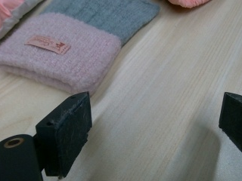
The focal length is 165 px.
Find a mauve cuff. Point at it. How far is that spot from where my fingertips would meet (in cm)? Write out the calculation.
Where the fingertips would meet: pixel (155, 101), depth ≈ 11.4 cm
Mauve cuff: pixel (57, 53), depth ≈ 11.0 cm
Ahead = object depth − fingertip depth = 11.0 − 11.4 = -0.4 cm
Right of the fingertips ≈ -6.7 cm
Down from the fingertips ≈ -3.3 cm
Total distance = √(ahead² + right² + down²) = √((-0.4)² + (-6.7)² + (-3.3)²) = 7.5 cm
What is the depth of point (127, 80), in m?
0.12
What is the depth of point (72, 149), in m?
0.07
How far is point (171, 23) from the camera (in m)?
0.16
